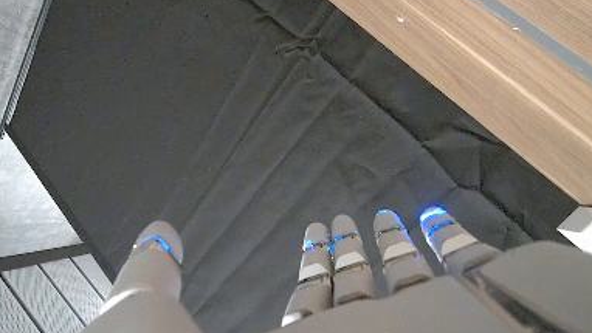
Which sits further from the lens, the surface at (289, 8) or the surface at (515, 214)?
That's the surface at (289, 8).

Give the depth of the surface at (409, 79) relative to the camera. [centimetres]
Its depth is about 69.5 centimetres.

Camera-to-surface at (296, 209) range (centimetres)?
Maybe 75.6 centimetres.

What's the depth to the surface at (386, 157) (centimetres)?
Roughly 70.3 centimetres.

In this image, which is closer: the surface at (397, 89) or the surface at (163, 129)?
The surface at (397, 89) is closer.

